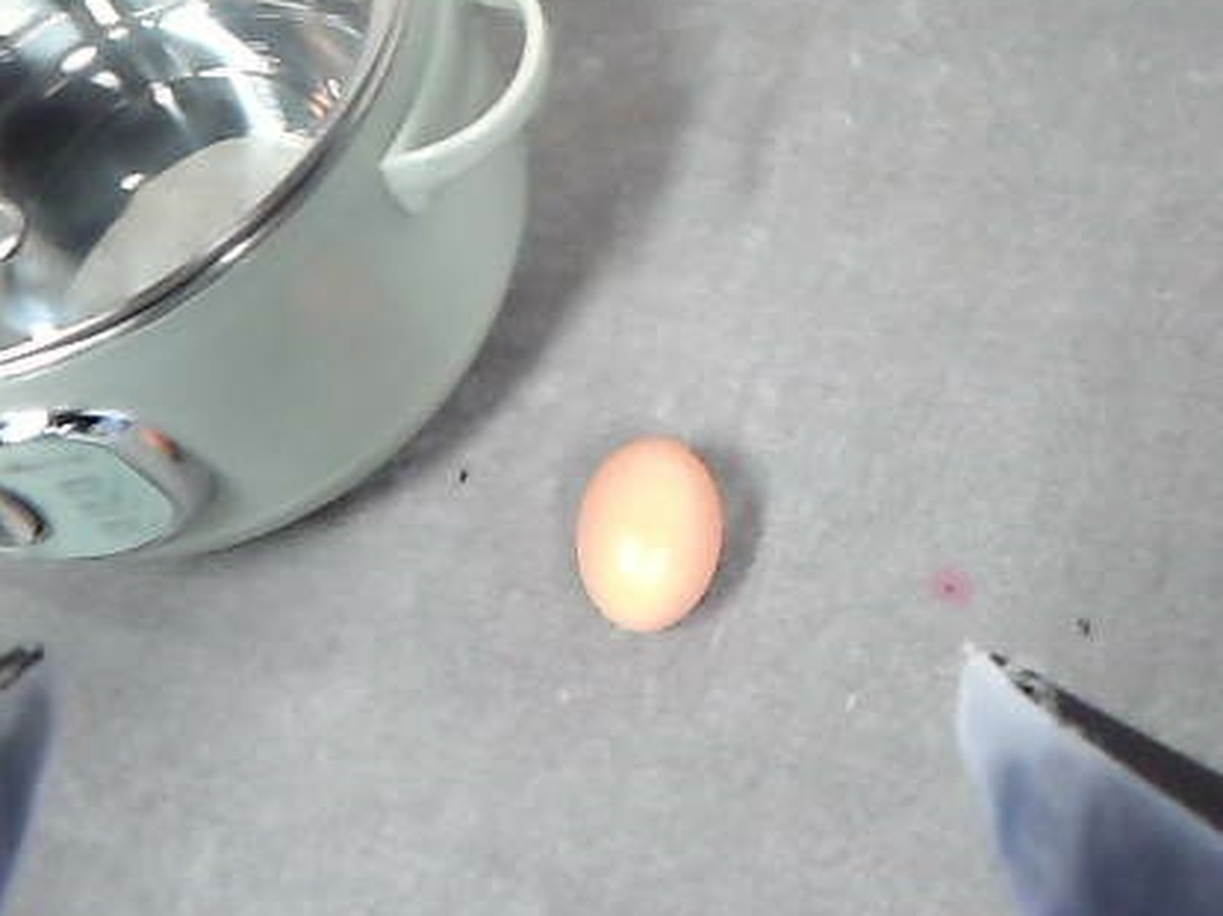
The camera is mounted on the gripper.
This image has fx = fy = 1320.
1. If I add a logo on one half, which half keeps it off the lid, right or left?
right
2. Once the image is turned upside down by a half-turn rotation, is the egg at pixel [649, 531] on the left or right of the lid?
left
